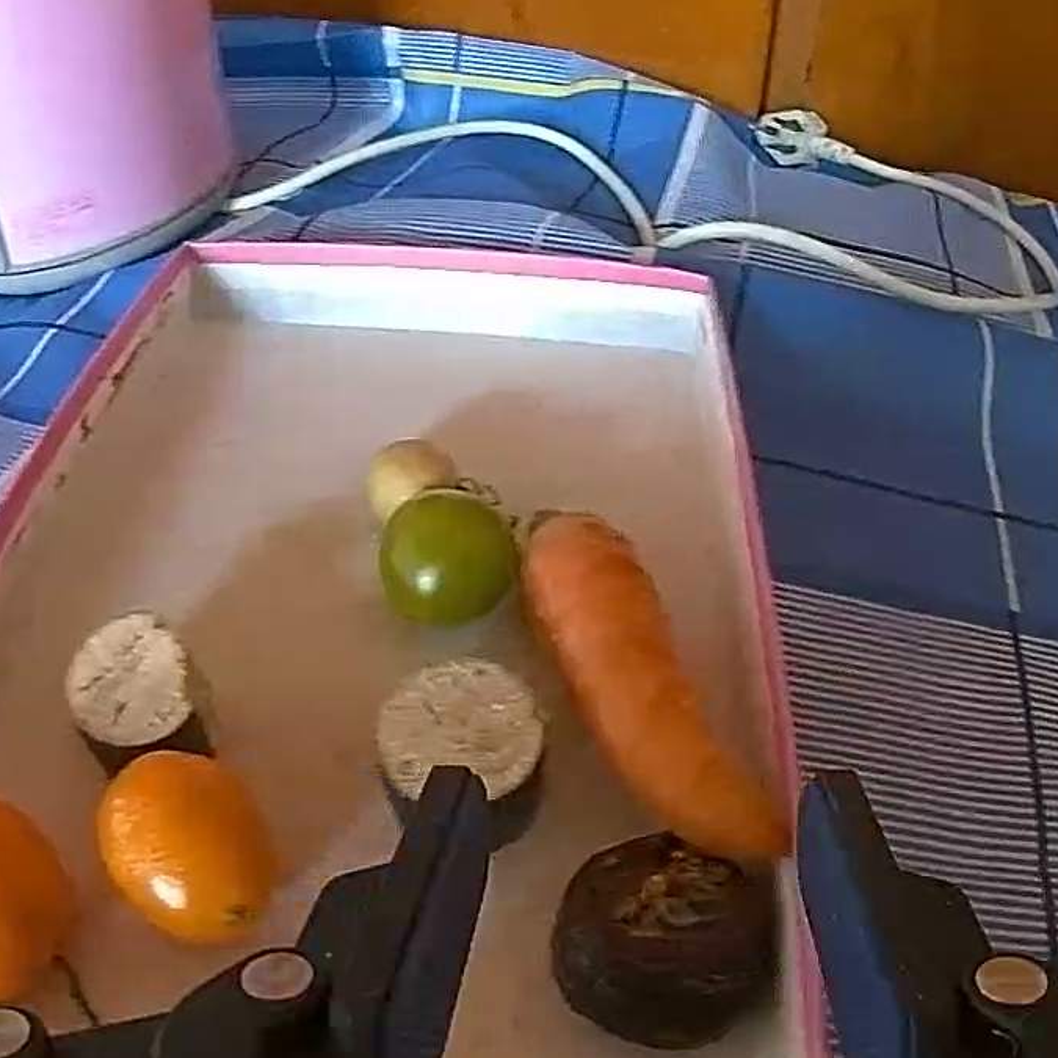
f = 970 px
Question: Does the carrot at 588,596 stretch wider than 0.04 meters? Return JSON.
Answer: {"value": false}

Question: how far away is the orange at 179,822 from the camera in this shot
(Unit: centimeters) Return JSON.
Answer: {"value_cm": 15.5}

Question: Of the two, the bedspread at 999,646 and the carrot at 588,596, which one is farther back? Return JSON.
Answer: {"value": "bedspread"}

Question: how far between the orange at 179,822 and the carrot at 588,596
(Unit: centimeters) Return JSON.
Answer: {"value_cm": 9.7}

